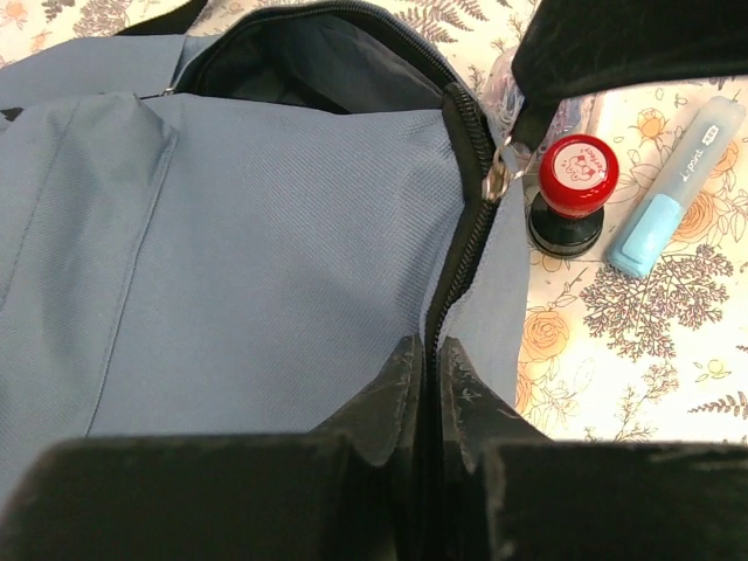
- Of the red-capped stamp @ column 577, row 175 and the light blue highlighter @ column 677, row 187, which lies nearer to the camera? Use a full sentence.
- Between the red-capped stamp @ column 577, row 175 and the light blue highlighter @ column 677, row 187, the lens is nearest to the red-capped stamp.
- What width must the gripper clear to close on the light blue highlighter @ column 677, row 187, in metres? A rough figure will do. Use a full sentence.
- The light blue highlighter @ column 677, row 187 is approximately 0.02 metres in width.
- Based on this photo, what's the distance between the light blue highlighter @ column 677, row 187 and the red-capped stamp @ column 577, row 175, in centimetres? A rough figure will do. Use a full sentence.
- From the light blue highlighter @ column 677, row 187 to the red-capped stamp @ column 577, row 175 it is 9 centimetres.
